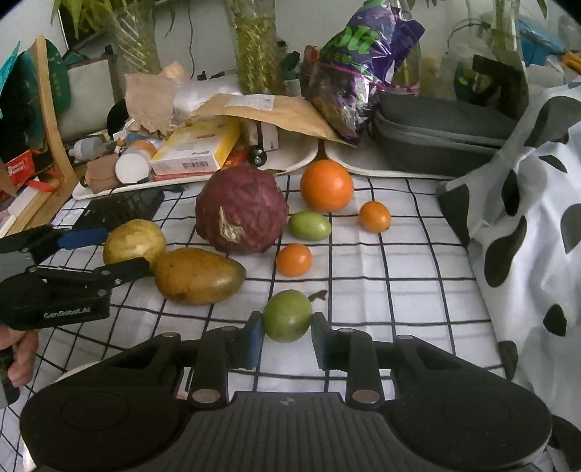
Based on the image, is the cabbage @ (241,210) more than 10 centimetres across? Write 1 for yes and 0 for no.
0
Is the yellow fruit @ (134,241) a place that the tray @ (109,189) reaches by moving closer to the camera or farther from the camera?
closer
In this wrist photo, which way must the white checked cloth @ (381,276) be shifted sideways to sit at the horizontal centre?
left
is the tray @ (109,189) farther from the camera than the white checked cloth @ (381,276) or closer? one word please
farther
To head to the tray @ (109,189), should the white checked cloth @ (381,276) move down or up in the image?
up
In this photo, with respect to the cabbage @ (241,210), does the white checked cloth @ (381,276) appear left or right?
right
